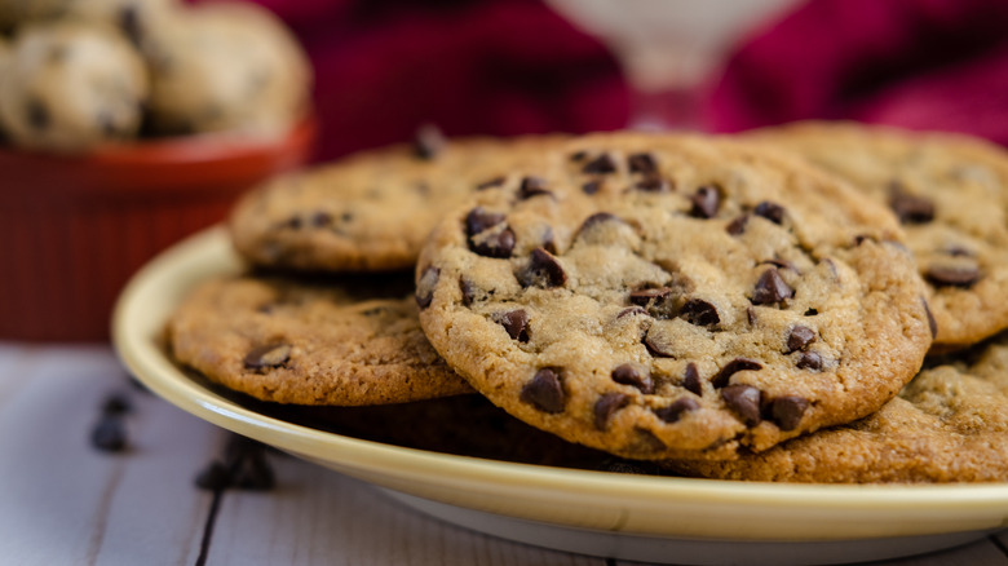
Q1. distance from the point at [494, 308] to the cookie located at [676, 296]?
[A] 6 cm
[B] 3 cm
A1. B

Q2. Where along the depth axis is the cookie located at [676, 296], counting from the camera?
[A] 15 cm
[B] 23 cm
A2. B

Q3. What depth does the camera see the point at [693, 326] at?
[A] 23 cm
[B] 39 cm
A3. A

